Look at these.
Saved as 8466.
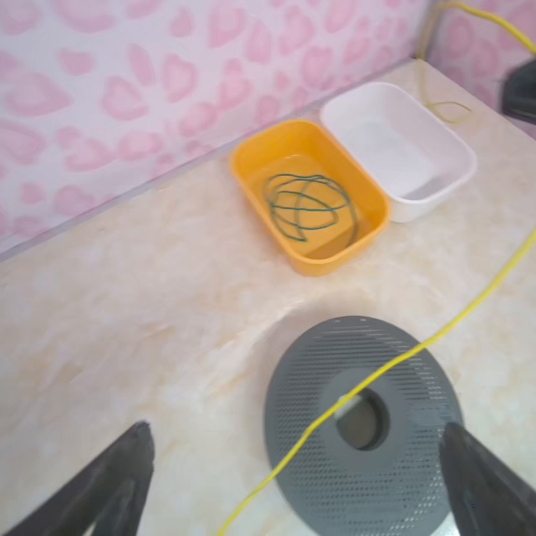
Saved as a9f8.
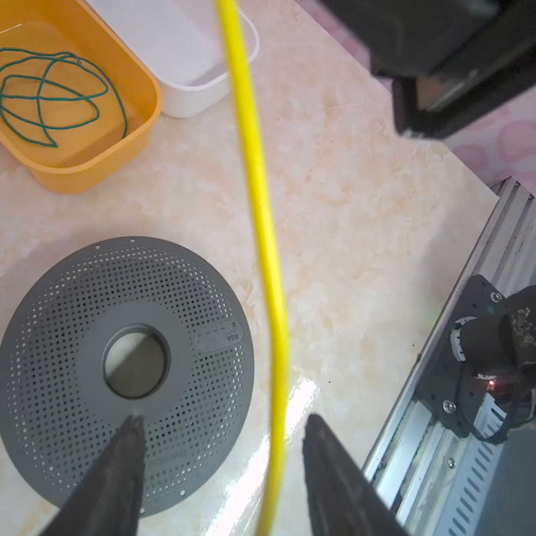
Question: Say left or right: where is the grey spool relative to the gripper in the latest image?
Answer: Left

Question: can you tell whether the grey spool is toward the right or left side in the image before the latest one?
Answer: Right

